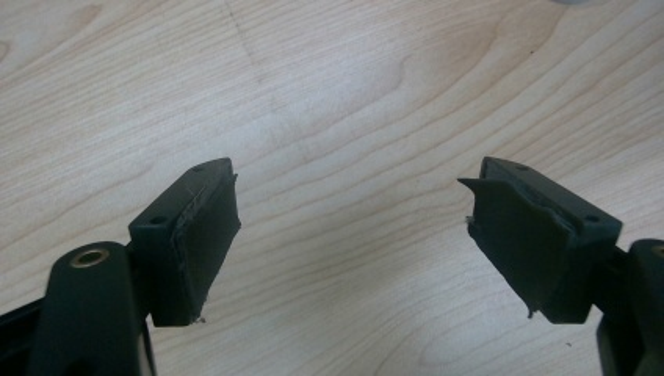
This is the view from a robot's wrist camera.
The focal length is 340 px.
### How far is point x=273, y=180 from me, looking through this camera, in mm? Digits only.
161

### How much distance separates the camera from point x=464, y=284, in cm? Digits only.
15.0

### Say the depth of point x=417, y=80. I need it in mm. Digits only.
167

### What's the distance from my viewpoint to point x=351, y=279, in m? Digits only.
0.152

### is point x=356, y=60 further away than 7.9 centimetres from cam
Yes

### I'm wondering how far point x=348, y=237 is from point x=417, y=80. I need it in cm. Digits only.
8.4

